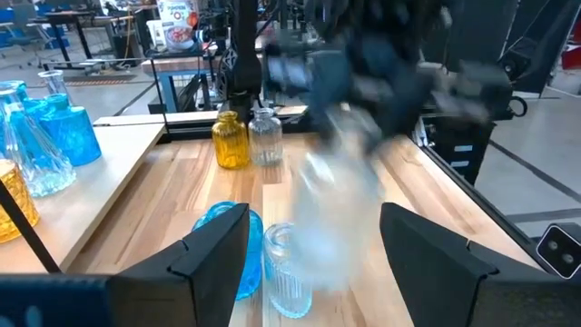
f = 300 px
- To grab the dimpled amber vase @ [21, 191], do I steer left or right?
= left
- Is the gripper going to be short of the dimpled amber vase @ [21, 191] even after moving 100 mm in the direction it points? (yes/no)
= yes
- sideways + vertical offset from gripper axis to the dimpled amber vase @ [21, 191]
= 323 mm to the left / 86 mm down
